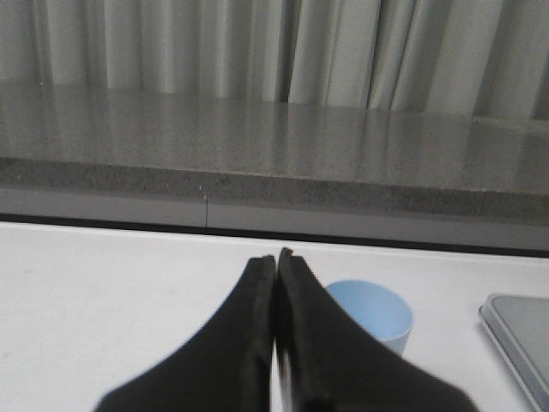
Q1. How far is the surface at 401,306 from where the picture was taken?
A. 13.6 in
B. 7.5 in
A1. A

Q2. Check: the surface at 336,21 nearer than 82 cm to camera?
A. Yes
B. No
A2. B

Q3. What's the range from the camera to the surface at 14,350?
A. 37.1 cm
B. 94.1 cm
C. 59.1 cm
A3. A

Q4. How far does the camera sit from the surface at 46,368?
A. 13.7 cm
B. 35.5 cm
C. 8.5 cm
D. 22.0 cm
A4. B

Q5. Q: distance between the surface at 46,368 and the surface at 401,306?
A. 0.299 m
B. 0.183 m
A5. A

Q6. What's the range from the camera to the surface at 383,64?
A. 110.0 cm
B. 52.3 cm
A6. A

